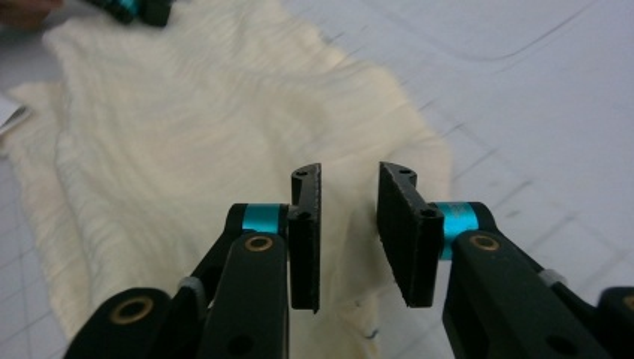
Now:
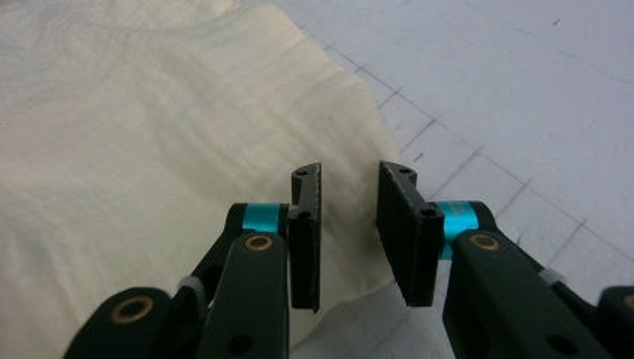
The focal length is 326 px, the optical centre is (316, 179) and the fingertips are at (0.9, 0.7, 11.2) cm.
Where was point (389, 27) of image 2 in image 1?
[484, 92]
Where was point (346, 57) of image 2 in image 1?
[442, 116]
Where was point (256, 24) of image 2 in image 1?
[370, 82]
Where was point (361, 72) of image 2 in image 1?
[457, 130]
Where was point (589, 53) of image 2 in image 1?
out of view
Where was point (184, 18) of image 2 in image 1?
[301, 66]
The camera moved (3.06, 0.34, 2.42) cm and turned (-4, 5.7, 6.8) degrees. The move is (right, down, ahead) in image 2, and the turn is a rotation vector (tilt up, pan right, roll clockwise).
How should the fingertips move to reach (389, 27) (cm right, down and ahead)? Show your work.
In image 1: (484, 92)
Lens distortion: small
With the camera's turn undone = (484, 92) rotated by (4, -5.7, -6.8) degrees = (436, 54)
Parallax in x = 436 - 389 = 47 px
Pixels from centre = 436 - 316 = 120 px
Depth = (focal length × move right - pixels from centre × move ahead) / parallax = (326 × 3.06 - 120 × 2.42) / 47 = (997.56 - 290.4) / 47 = 707.16 / 47 = 15.0 cm
Right of the camera = (x - centre x) × depth / focal length = (389 - 316) × 15.0 / 326 = 3.4 cm
Down from the camera = (y - centre y) × depth / focal length = (27 - 179) × 15.0 / 326 = -7.0 cm
From the fingertips = (right, down, depth) - fingertips = (3.4, -7.0, 15.0) - (0.9, 0.7, 11.2) = (2.5, -7.7, 3.8) cm
Between the fingers? no
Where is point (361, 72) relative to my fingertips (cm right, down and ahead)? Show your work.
In image 1: (457, 130)
Lens distortion: small
With the camera's turn undone = (457, 130) rotated by (4, -5.7, -6.8) degrees = (414, 94)
Parallax in x = 414 - 361 = 53 px
Pixels from centre = 414 - 316 = 98 px
Depth = (focal length × move right - pixels from centre × move ahead) / parallax = (326 × 3.06 - 98 × 2.42) / 53 = (997.56 - 237.16) / 53 = 760.4 / 53 = 14.3 cm
Right of the camera = (x - centre x) × depth / focal length = (361 - 316) × 14.3 / 326 = 2.0 cm
Down from the camera = (y - centre y) × depth / focal length = (72 - 179) × 14.3 / 326 = -4.7 cm
From the fingertips = (right, down, depth) - fingertips = (2.0, -4.7, 14.3) - (0.9, 0.7, 11.2) = (1.1, -5.4, 3.1) cm
Between the fingers? no
